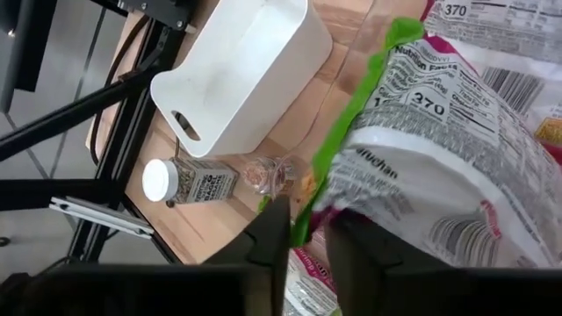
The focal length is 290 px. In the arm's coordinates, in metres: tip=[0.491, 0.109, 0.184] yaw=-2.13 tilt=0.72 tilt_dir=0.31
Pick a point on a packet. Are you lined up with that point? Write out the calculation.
Packet: pixel (502, 32)
Going straight down, the gripper lands at: (406, 192)
Offset right in the picture ~ 0.071 m
Offset up in the picture ~ 0.094 m
Picture right, in the arm's axes = (cos(yaw), sin(yaw)) = (cos(-2.13), sin(-2.13)) = (-0.531, -0.848)
Picture up, in the arm's axes = (-sin(yaw), cos(yaw)) = (0.848, -0.531)
Move = offset right * picture right + offset up * picture up = 0.071 * (-0.531, -0.848) + 0.094 * (0.848, -0.531) = (0.042, -0.110) m
Goal = tip + move = (0.491, 0.109) + (0.042, -0.110) = (0.533, -0.001) m
Distance to move = sqrt(0.042**2 + (-0.110)**2) = 0.118 m
Lined up (within 0.02 m)? 0.118 >= 0.02, so no
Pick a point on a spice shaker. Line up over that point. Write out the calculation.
Spice shaker: pixel (182, 180)
Going straight down, the gripper lands at: (406, 192)
Offset right in the picture ~ -0.203 m
Offset up in the picture ~ 0.011 m
Picture right, in the arm's axes = (cos(yaw), sin(yaw)) = (cos(-2.13), sin(-2.13)) = (-0.531, -0.848)
Picture up, in the arm's axes = (-sin(yaw), cos(yaw)) = (0.848, -0.531)
Move = offset right * picture right + offset up * picture up = -0.203 * (-0.531, -0.848) + 0.011 * (0.848, -0.531) = (0.117, 0.166) m
Goal = tip + move = (0.491, 0.109) + (0.117, 0.166) = (0.608, 0.275) m
Distance to move = sqrt(0.117**2 + 0.166**2) = 0.203 m
Already lined up (within 0.02 m)? 0.203 >= 0.02, so no
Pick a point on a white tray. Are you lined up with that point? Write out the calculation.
White tray: pixel (260, 51)
Going straight down, the gripper lands at: (406, 192)
Offset right in the picture ~ -0.165 m
Offset up in the picture ~ 0.175 m
Picture right, in the arm's axes = (cos(yaw), sin(yaw)) = (cos(-2.13), sin(-2.13)) = (-0.531, -0.848)
Picture up, in the arm's axes = (-sin(yaw), cos(yaw)) = (0.848, -0.531)
Move = offset right * picture right + offset up * picture up = -0.165 * (-0.531, -0.848) + 0.175 * (0.848, -0.531) = (0.236, 0.047) m
Goal = tip + move = (0.491, 0.109) + (0.236, 0.047) = (0.727, 0.156) m
Distance to move = sqrt(0.236**2 + 0.047**2) = 0.241 m
Lined up (within 0.02 m)? 0.241 >= 0.02, so no
